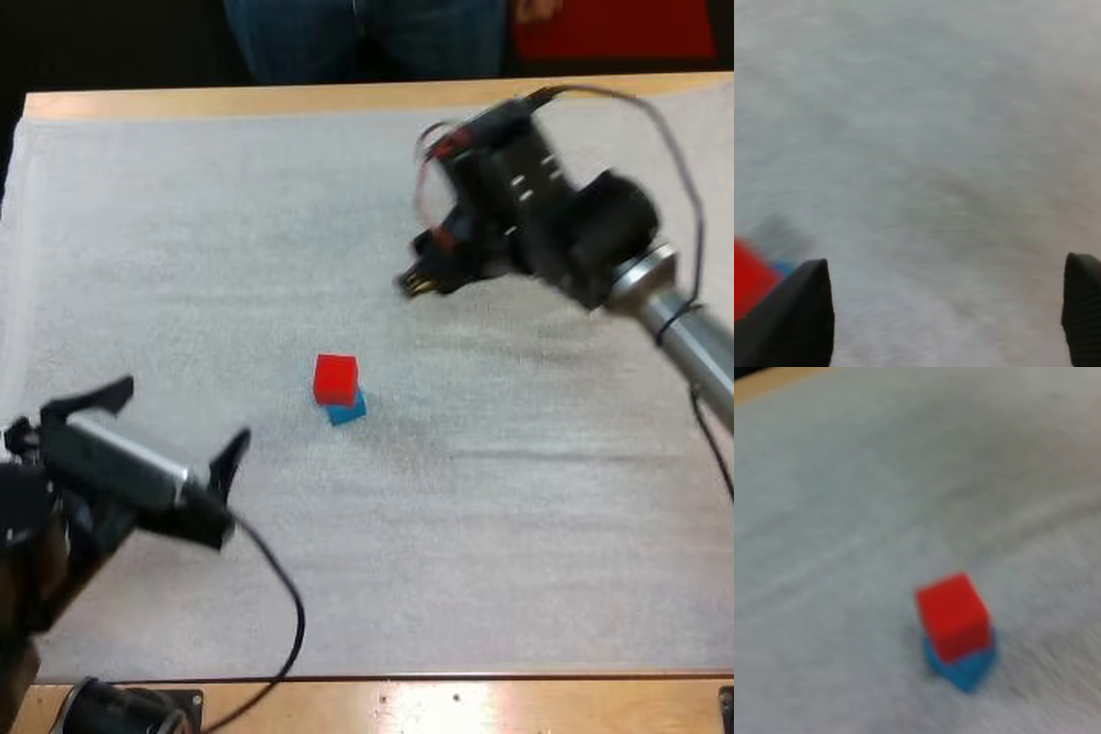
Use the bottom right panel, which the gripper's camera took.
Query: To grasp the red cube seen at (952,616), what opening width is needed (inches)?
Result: 1.6 in.
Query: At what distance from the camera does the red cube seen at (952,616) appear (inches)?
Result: 15.3 in.
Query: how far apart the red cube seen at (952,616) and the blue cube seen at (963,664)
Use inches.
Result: 1.5 in.
